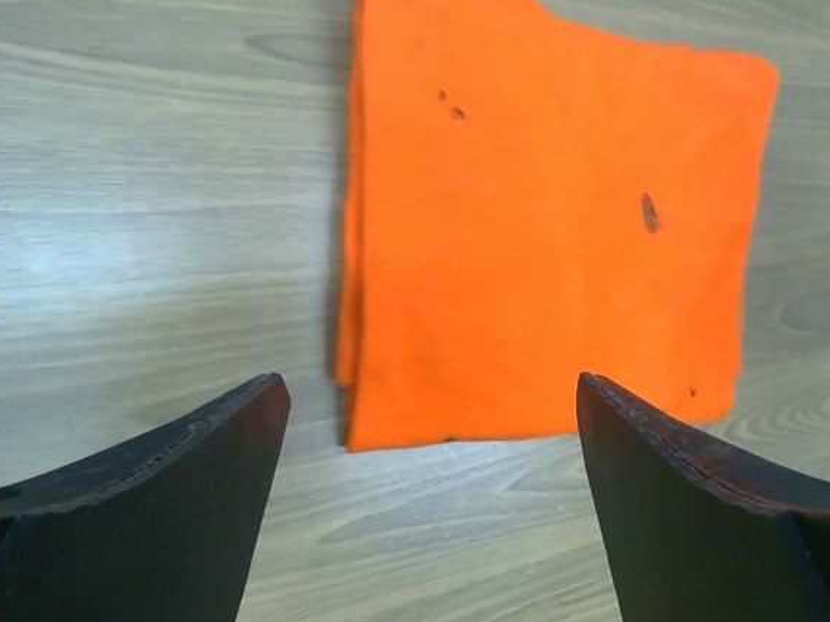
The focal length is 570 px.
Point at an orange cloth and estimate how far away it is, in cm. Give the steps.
Position in the image: (555, 183)
Opposite edges: (544, 434), (567, 22)
Size in pixels = √((567 − 544)² + (434 − 22)²) = 413 px
Real size ≈ 20.2 cm
Depth = focal length × real size / size in pixels = 570 × 20.2 / 413 = 27.9 cm
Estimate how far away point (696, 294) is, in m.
0.312
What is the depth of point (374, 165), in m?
0.234
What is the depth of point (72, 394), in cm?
21.3
